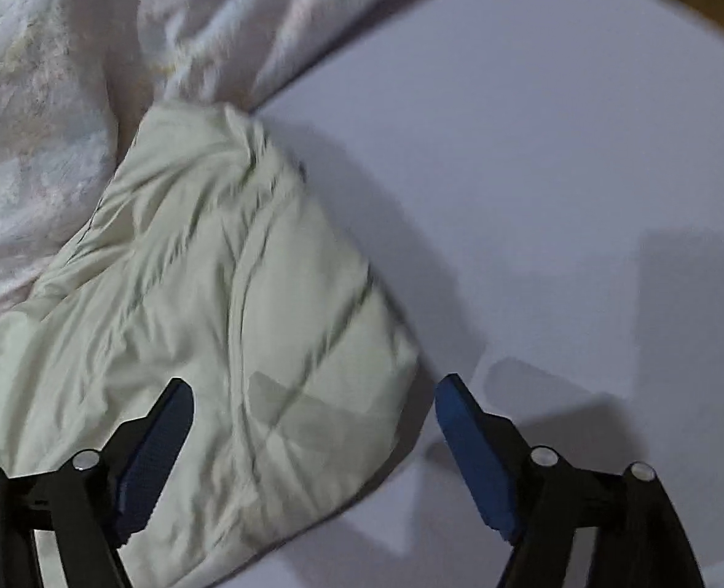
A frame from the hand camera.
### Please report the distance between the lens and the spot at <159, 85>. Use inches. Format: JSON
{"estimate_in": 8.0}

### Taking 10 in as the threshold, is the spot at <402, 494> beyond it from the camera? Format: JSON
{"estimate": false}

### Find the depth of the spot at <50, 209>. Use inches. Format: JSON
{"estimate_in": 8.4}

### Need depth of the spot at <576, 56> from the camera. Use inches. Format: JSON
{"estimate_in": 6.0}

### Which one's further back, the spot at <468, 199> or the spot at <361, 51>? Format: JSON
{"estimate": "spot at <361, 51>"}

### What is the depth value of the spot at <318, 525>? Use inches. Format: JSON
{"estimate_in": 5.4}

